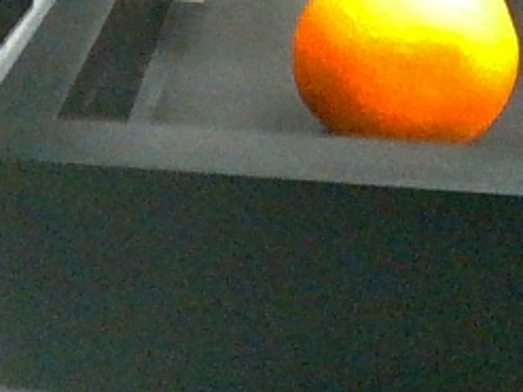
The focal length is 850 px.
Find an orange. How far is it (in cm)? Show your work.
Position in the image: (403, 41)
Edge pixels: (298, 27), (517, 40)
Span in pixels = √((517 - 298)² + (40 - 27)²) = 219 px
True span ≈ 8.3 cm
Depth = focal length × true span / span in pixels = 850 × 8.3 / 219 = 32.2 cm
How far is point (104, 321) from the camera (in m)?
0.239
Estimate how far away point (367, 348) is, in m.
0.237
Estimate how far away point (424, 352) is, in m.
0.236
